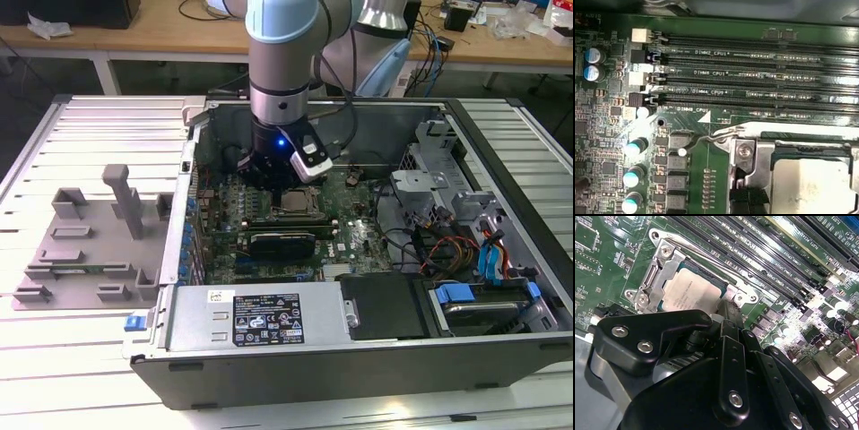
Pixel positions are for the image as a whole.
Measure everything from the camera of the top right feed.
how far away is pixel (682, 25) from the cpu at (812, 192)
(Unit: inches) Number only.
4.3
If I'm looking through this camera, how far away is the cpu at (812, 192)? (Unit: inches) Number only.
6.4
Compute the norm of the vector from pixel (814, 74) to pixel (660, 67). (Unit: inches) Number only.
3.2
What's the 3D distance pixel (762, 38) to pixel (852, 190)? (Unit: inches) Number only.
3.6
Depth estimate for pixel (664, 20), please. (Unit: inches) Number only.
6.4
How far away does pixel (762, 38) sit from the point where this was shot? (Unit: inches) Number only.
6.4
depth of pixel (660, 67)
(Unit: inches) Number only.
6.3
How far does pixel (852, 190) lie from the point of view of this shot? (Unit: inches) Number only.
6.5
